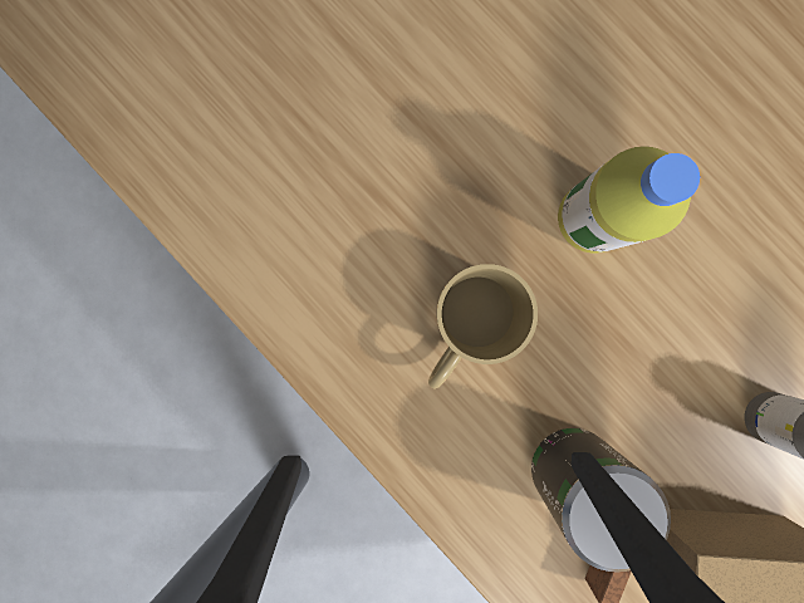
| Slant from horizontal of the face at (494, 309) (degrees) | 0 |
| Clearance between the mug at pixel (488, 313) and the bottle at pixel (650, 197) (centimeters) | 6.4 |
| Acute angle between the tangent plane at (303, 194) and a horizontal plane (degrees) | 0 |
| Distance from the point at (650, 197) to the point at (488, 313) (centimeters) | 17.7 |
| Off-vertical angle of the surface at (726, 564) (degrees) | 89 |
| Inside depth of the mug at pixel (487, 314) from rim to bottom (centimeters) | 7.0 |
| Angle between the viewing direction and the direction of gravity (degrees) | 3 |
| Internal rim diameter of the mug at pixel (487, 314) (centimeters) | 7.0 |
